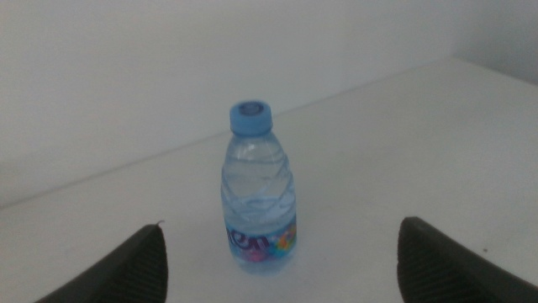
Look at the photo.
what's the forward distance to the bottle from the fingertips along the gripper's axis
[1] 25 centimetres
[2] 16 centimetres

2

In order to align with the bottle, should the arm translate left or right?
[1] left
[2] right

1

